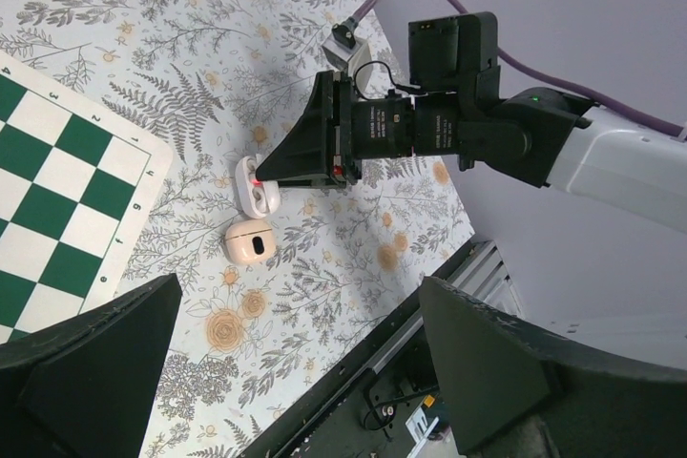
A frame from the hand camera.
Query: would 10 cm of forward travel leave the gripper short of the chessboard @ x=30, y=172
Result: yes
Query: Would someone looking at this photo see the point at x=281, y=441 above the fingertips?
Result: no
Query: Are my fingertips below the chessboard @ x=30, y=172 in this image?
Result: yes
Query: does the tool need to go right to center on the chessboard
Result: no
